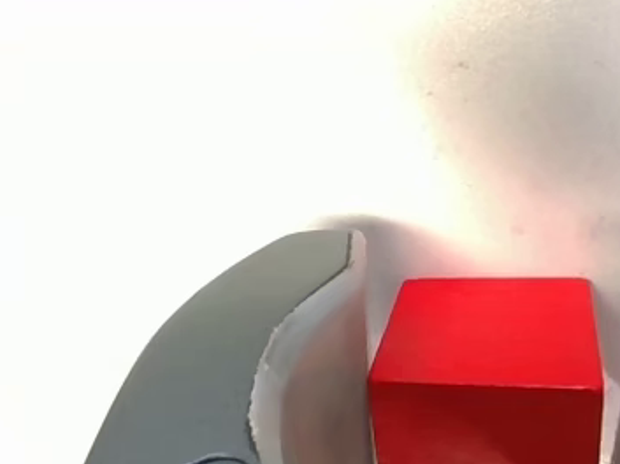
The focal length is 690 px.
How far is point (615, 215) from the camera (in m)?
0.138
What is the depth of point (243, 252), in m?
0.162
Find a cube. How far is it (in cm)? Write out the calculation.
Pixel: (487, 384)
Endpoints: (369, 393), (603, 393)
Size in pixels = 603 − 369 = 234 px
Real size ≈ 3.9 cm
Distance from the camera = focal length × real size ÷ size in pixels = 690 × 3.9 ÷ 234 = 11.5 cm
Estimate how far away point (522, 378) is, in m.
0.116
